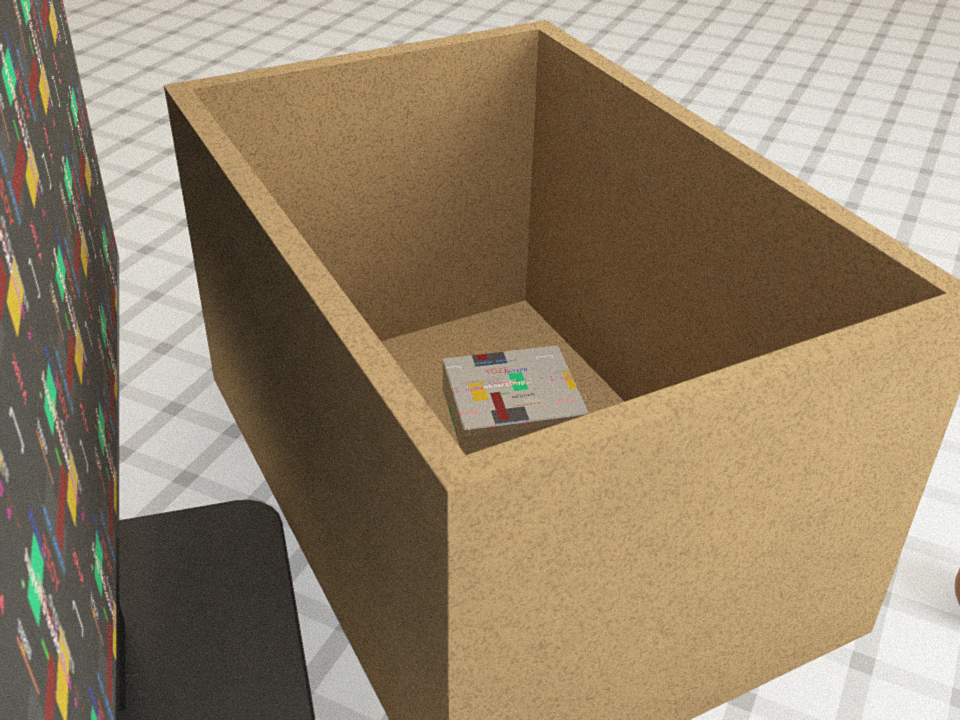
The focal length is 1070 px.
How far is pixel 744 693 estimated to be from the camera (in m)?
0.555

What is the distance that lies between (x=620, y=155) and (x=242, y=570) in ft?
1.103

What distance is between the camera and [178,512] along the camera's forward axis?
639 mm

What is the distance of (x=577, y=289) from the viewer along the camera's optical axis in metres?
0.758

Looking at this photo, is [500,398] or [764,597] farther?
[500,398]

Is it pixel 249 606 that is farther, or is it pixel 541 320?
pixel 541 320

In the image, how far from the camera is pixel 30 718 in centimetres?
29.5

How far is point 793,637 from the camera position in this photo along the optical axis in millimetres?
546

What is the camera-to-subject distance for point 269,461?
64.7 cm

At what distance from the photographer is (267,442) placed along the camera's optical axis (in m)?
0.635

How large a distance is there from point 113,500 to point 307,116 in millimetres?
272

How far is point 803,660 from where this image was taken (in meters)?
0.567

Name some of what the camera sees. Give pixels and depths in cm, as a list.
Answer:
- box (508,395): 70.0 cm

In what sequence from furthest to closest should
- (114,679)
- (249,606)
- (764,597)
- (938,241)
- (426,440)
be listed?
(938,241) > (249,606) > (764,597) > (114,679) > (426,440)

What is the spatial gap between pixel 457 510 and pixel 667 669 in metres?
0.190

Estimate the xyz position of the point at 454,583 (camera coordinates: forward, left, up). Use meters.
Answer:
(0.388, 0.009, -0.081)

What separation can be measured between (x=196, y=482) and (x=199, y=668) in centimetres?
15.2

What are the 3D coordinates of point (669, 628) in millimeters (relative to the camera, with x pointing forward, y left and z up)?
(480, -85, -121)
